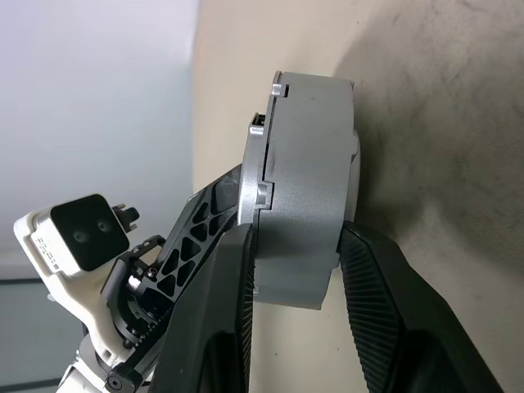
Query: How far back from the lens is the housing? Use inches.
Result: 3.6
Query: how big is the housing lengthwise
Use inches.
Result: 3.0
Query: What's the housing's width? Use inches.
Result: 1.4
